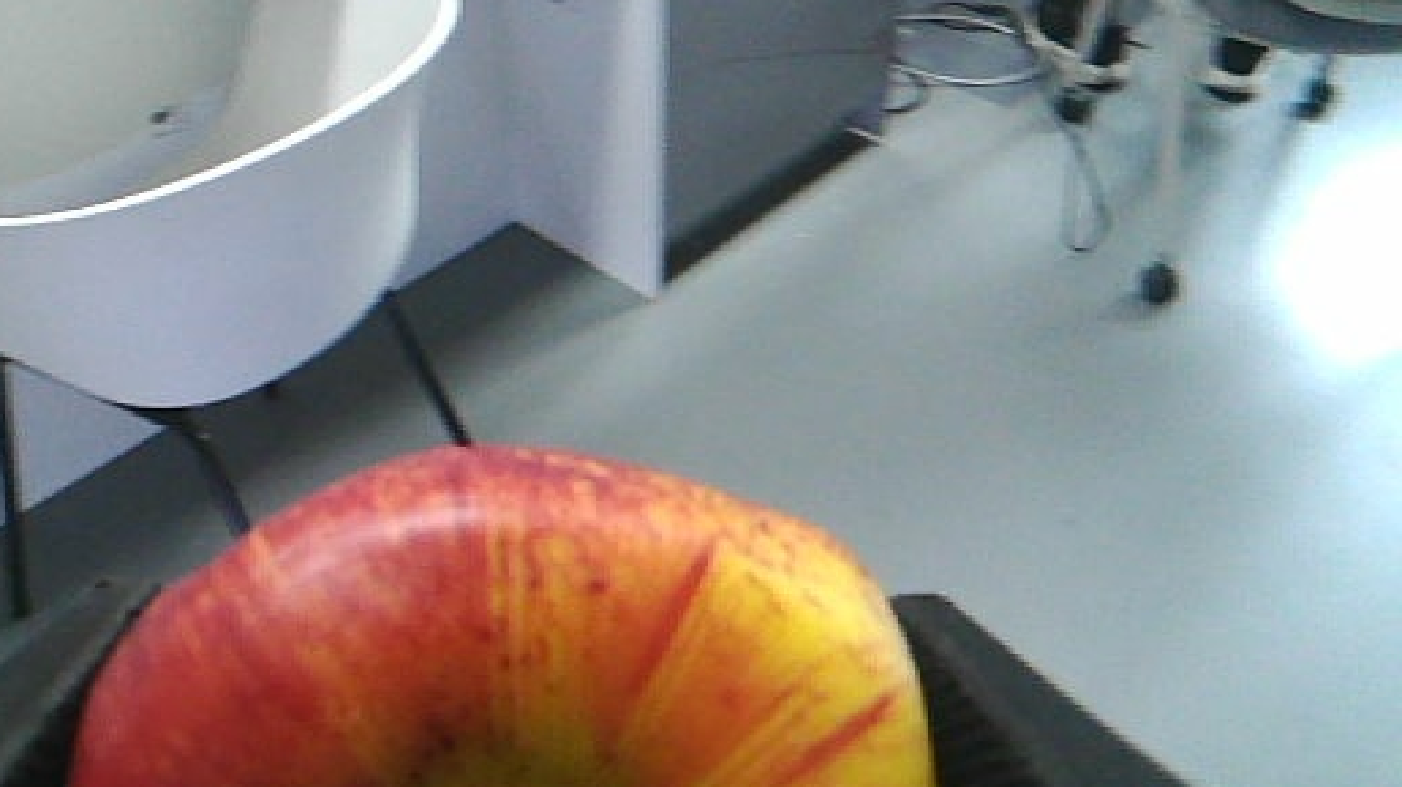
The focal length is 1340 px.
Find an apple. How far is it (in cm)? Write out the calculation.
Position in the image: (502, 693)
Edge pixels: (77, 746), (926, 746)
Apparent span = 926 − 77 = 849 px
Real span ≈ 6.0 cm
Distance from the camera = focal length × real span / apparent span = 1340 × 6.0 / 849 = 9.5 cm
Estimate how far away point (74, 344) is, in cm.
118.9
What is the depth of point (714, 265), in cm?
216.7
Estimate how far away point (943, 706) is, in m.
0.098
